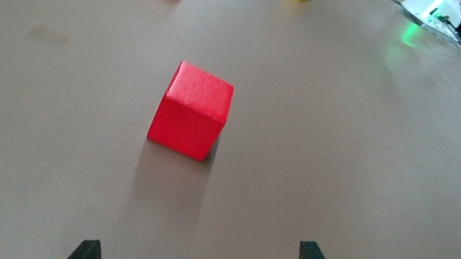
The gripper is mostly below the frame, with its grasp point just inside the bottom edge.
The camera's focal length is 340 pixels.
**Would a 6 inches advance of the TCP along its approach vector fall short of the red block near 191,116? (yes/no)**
no

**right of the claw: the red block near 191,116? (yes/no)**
no

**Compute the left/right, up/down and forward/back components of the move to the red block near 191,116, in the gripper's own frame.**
0.5 inches to the left; 2.3 inches up; 3.4 inches forward

